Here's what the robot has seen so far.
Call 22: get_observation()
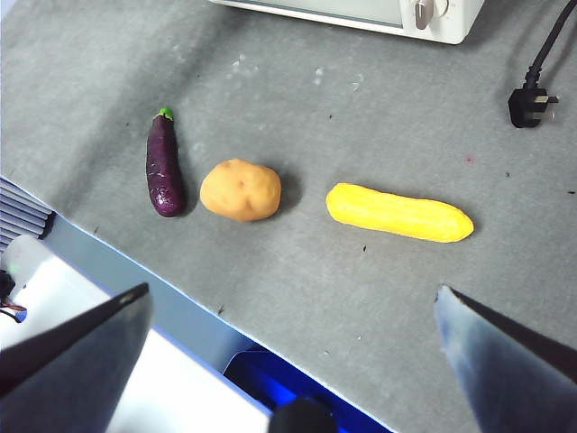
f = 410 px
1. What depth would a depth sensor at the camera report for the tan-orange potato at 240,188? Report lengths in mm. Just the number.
405
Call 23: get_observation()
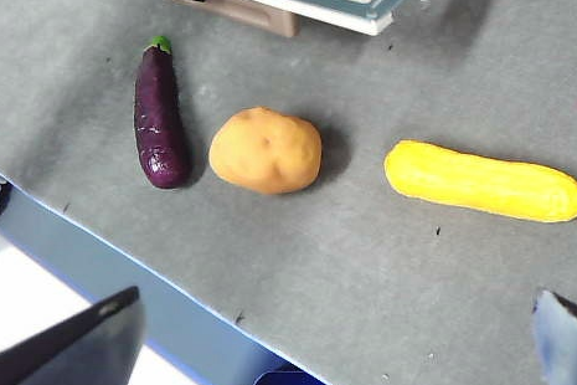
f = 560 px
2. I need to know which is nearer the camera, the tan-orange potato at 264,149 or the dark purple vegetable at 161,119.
tan-orange potato
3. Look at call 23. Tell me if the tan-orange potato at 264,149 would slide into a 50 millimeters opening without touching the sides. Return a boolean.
False
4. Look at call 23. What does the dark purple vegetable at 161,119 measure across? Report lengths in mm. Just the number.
38
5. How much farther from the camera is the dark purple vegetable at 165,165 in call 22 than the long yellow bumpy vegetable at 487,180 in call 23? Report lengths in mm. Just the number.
122
